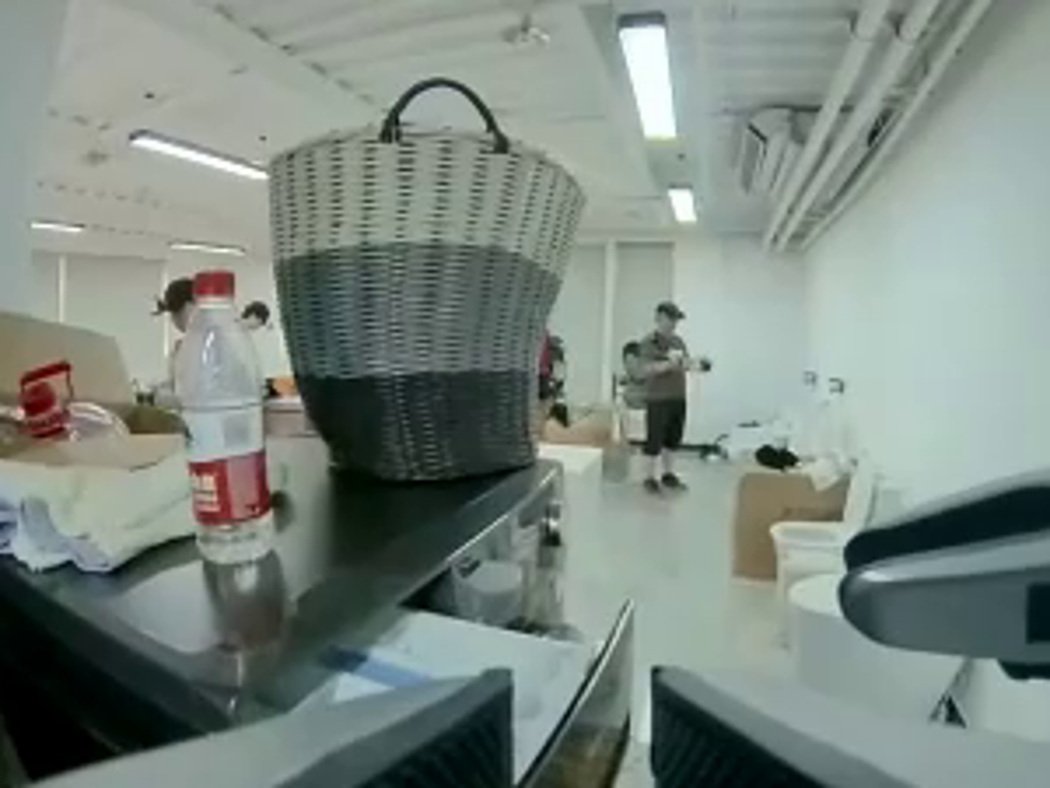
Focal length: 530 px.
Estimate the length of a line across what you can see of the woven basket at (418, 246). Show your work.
Physical size ≈ 36.8 cm
Edge pixels: (278, 278), (561, 278)
Size in the image = 561 − 278 = 283 px
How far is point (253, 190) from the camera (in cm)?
393.1
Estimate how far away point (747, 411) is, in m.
4.34
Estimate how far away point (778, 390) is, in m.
4.26
